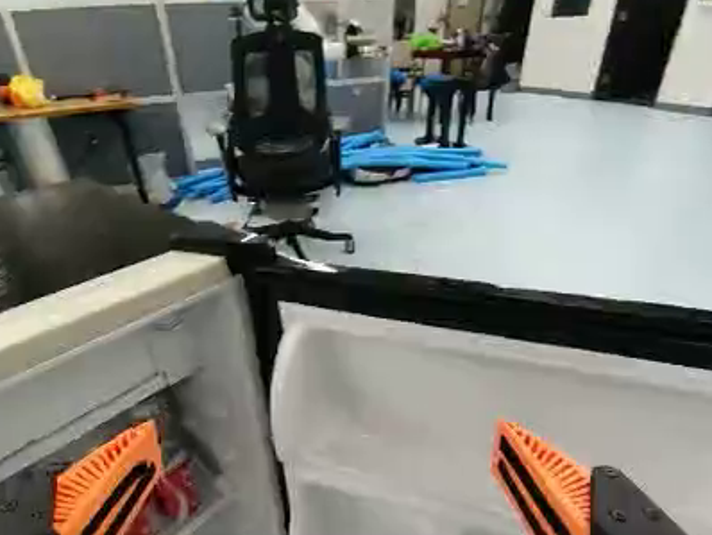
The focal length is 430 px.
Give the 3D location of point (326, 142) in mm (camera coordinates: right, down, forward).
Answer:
(-143, -568, 2108)

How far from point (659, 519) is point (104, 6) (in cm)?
332.6

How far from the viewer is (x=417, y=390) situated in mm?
344

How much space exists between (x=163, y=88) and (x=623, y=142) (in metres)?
4.057

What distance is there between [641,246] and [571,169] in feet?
4.827

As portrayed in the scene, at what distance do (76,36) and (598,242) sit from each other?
3.137 m

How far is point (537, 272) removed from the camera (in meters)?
2.097

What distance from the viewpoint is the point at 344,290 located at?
331 millimetres

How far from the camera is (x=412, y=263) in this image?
218.9 cm

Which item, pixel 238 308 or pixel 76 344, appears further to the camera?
pixel 238 308

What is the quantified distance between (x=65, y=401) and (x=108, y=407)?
0.045m

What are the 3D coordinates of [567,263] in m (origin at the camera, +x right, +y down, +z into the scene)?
(1.021, -0.003, 2.180)

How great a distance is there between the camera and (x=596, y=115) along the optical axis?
574.9 centimetres

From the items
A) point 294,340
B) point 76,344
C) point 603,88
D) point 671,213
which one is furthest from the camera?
point 603,88

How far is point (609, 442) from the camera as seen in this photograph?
0.314 meters

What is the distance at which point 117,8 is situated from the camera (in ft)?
8.701

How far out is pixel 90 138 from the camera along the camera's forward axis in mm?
2746

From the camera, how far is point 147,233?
1.317 feet

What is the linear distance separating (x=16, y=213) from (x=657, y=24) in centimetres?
720.9

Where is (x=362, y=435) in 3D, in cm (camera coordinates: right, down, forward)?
(0.6, 15.4, 37.4)

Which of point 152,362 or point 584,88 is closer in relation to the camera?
point 152,362

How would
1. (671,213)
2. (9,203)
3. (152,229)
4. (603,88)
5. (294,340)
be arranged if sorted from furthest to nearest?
(603,88) > (671,213) > (9,203) > (152,229) > (294,340)

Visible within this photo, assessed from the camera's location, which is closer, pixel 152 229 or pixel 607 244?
pixel 152 229
